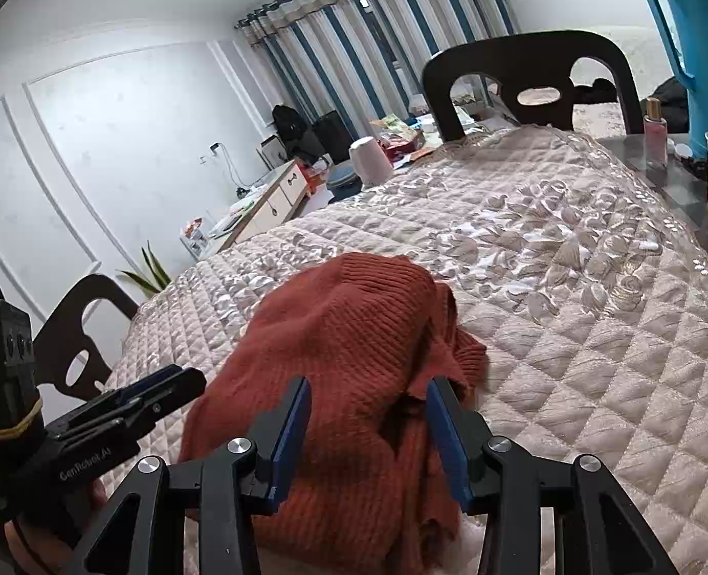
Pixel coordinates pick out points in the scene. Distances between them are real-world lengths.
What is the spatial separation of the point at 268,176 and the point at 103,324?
2030 millimetres

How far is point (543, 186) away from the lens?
289mm

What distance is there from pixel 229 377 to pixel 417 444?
0.405 feet

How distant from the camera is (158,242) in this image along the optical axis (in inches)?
68.43

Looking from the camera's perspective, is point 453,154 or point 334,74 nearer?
point 453,154

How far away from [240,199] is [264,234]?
2.17 meters

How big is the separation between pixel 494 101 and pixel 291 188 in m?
2.22

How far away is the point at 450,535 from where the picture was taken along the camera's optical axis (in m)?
0.11

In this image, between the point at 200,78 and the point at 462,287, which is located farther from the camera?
the point at 200,78

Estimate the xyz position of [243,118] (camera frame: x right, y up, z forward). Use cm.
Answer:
(-120.4, 183.4, 290.1)

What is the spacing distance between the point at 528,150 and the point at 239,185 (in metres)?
2.70

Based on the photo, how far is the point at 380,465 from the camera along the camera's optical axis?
0.400ft

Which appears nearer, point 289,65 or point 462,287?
point 462,287

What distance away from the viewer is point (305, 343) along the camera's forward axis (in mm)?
172

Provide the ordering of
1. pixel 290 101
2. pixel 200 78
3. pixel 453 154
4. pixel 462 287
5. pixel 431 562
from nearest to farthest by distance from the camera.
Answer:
pixel 431 562 < pixel 462 287 < pixel 453 154 < pixel 200 78 < pixel 290 101

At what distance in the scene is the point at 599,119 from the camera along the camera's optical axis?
108.4cm

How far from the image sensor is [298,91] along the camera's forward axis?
3.59 meters

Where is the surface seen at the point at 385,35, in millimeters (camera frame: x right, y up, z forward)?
(345, 3138, 2951)

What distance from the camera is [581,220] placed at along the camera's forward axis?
22.7 centimetres

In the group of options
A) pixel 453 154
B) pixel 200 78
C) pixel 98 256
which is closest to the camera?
pixel 453 154

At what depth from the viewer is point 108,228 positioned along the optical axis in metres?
1.39

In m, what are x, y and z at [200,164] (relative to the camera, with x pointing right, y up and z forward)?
(-1.253, 1.011, 2.218)

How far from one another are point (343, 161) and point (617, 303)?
3908mm
